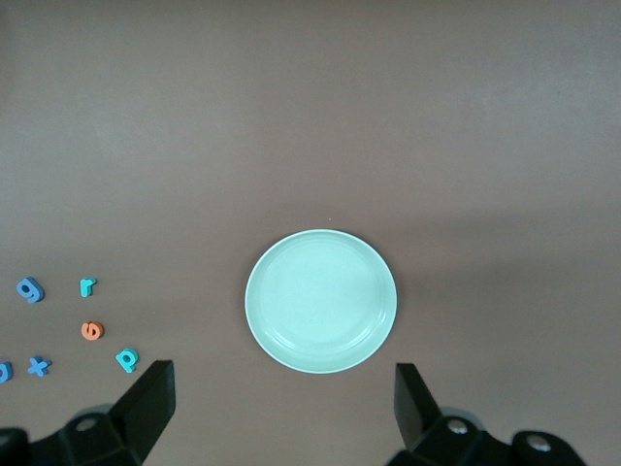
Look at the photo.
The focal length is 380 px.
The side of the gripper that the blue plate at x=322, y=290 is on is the right.
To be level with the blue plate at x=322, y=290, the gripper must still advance 0.340 m.
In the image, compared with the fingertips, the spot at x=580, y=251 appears higher.
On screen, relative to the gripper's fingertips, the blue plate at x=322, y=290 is higher.
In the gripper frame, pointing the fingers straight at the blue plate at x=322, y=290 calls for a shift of 0.027 m right and 0.056 m down.
